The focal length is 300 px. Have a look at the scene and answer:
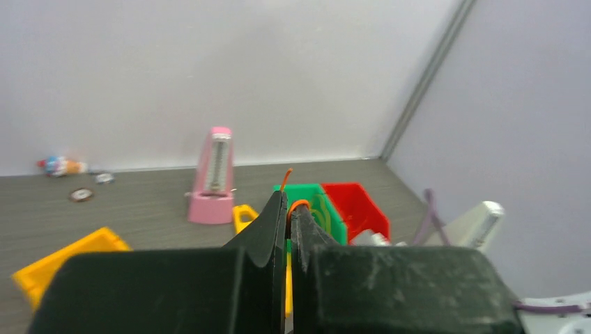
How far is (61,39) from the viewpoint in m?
0.515

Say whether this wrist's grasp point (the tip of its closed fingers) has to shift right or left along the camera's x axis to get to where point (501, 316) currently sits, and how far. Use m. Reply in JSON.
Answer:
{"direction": "right", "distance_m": 0.024}

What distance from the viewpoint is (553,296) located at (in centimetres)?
70.0

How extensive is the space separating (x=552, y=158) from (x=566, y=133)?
0.202ft

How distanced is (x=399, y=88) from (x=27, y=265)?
98.0cm

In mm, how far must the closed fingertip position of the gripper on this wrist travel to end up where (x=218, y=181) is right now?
478

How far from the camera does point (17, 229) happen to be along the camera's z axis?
512mm

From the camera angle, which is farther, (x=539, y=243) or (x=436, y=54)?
(x=436, y=54)

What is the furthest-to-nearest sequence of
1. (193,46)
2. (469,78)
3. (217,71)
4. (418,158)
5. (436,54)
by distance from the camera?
(418,158) → (436,54) → (469,78) → (217,71) → (193,46)

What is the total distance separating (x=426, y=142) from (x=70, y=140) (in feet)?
3.139

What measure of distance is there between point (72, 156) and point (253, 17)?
48.9cm

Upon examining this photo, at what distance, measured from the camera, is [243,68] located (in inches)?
27.15

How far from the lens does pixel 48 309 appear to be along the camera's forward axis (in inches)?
1.20

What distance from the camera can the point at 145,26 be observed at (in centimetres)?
55.8

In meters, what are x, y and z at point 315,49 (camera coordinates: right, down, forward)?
(0.049, -0.292, 0.738)

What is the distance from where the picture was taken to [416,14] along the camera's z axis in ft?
2.636

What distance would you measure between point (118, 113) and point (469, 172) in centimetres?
90.6

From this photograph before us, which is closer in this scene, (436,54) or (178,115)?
(178,115)

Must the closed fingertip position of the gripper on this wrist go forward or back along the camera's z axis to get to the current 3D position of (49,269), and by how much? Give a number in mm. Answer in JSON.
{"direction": "forward", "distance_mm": 261}

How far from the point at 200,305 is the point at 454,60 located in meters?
1.026

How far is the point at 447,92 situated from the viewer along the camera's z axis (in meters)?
0.901

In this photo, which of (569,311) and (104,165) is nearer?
(569,311)

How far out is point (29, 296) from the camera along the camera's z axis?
37.3 cm

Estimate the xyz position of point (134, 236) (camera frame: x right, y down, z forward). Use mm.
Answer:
(-303, 130, 563)

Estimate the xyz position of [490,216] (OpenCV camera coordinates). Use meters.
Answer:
(0.404, 0.100, 0.618)

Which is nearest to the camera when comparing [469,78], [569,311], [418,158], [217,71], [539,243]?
[569,311]

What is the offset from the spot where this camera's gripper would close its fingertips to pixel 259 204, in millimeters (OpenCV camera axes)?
(-83, 71, 576)
